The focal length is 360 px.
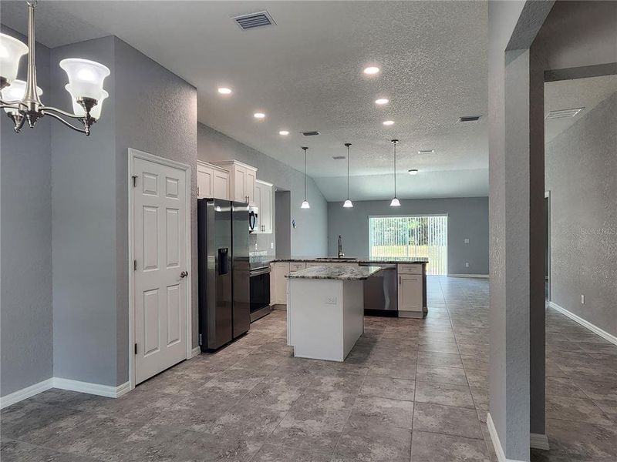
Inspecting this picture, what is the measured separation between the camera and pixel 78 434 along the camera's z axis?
234 cm

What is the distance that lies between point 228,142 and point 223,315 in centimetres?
303

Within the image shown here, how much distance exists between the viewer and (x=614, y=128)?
4.12 meters

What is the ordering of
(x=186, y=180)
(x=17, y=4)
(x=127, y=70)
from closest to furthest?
(x=17, y=4)
(x=127, y=70)
(x=186, y=180)

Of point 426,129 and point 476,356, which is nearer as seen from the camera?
point 476,356

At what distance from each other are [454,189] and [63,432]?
1043 centimetres

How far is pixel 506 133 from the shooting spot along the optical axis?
1.92 metres

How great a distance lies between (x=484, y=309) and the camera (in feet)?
20.1

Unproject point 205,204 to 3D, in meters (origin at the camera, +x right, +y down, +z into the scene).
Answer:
(-1.12, -0.29, 3.93)

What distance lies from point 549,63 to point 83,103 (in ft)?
8.53

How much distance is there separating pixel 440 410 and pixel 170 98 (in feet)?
11.8

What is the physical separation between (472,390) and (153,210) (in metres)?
3.15

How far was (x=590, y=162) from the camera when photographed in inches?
186

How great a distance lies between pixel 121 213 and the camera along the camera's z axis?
2.96 meters

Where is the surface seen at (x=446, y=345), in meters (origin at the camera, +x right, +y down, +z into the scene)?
(1.59, 1.32, 4.18)

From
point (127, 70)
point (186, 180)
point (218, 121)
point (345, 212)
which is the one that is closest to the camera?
point (127, 70)

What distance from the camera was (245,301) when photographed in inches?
184

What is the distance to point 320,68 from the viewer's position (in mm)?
3482

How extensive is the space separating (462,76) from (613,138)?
6.72 ft

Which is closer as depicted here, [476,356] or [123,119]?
[123,119]

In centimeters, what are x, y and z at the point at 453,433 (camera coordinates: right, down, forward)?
(92, 129, 231)

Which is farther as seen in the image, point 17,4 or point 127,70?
point 127,70

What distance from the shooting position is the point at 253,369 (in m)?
3.47
